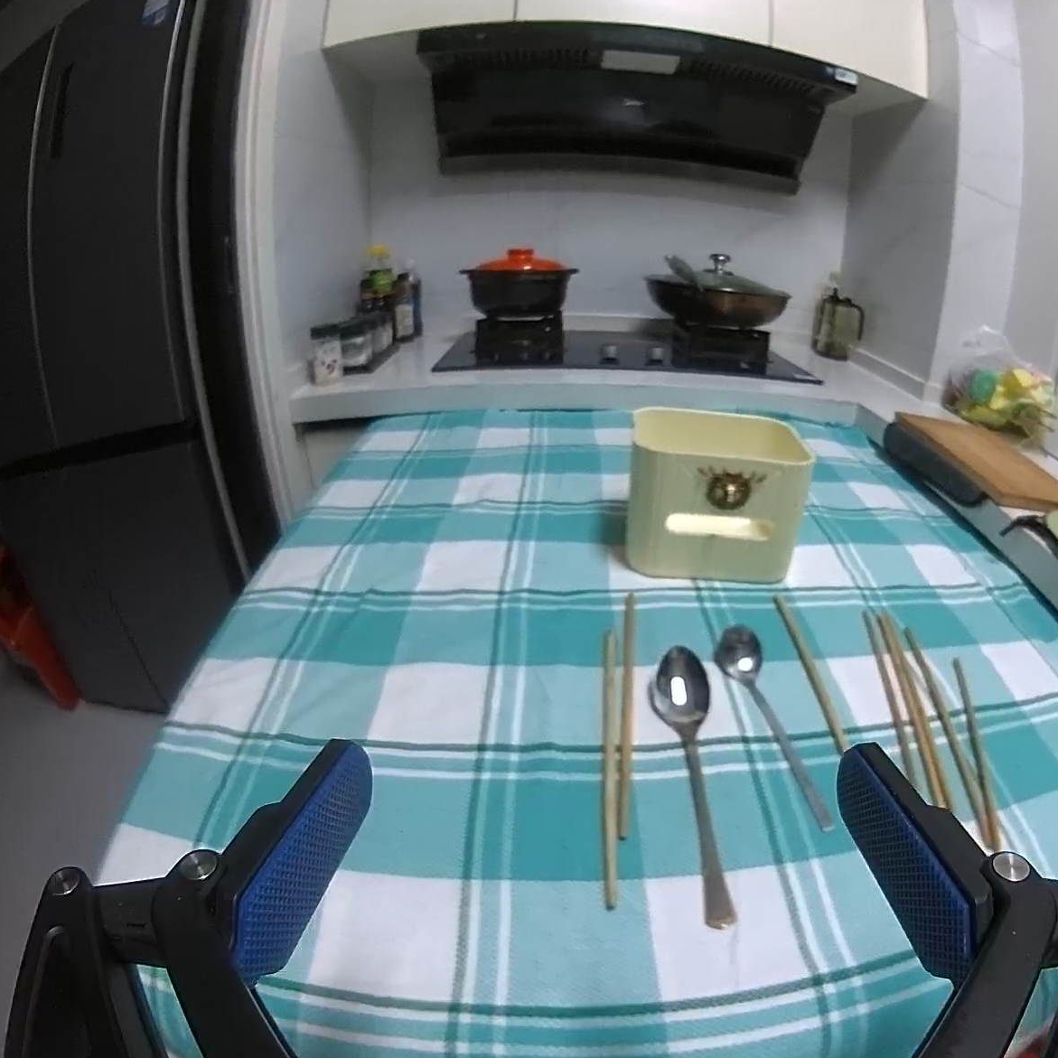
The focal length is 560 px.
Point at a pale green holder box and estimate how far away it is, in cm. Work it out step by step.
Position in the image: (718, 484)
Opposite edges: (629, 490), (805, 502)
Size in the image = sqrt((805 - 629)^2 + (502 - 490)^2) = 176 px
True size ≈ 15.7 cm
Depth = focal length * true size / size in the image = 560 * 15.7 / 176 = 50.0 cm
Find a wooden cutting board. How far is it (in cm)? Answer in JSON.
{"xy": [984, 455], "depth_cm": 67.4}
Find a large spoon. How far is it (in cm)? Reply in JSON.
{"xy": [678, 688], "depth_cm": 37.1}
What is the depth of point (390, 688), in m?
0.384
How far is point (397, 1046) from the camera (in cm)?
18.0
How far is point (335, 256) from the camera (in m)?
0.931
